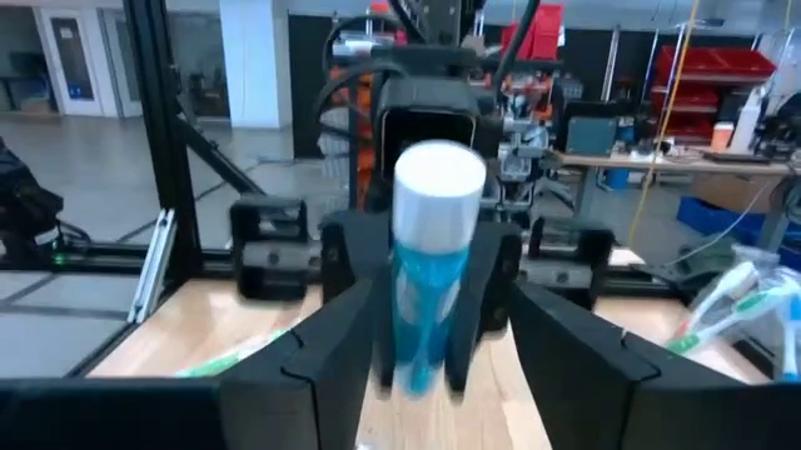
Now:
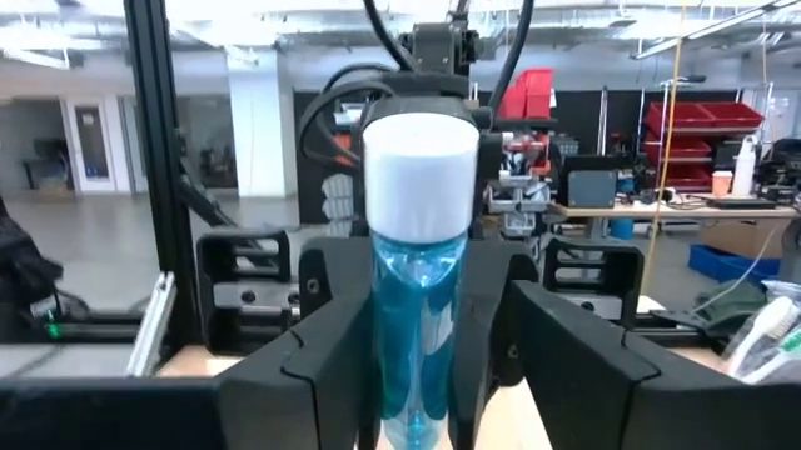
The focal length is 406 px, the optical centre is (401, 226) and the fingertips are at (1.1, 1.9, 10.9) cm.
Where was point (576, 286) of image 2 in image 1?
[556, 257]
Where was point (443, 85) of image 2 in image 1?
[450, 58]
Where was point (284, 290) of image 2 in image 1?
[305, 252]
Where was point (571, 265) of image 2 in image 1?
[554, 240]
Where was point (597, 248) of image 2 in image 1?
[578, 229]
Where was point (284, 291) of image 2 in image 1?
[305, 253]
